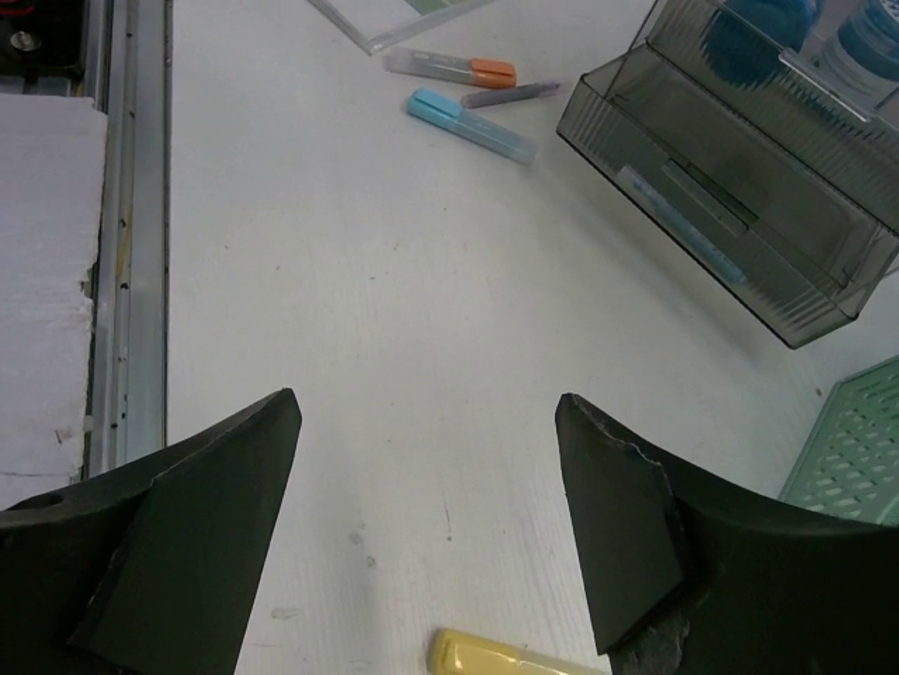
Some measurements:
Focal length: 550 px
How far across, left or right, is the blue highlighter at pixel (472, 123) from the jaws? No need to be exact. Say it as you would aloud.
two centimetres right
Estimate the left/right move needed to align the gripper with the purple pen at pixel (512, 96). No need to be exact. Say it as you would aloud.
six centimetres right
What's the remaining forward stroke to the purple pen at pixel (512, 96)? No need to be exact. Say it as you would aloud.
forty-two centimetres
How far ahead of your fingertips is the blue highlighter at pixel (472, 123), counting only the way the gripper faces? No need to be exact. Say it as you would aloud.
thirty-six centimetres
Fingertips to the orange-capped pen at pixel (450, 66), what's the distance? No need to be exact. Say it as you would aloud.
forty-four centimetres
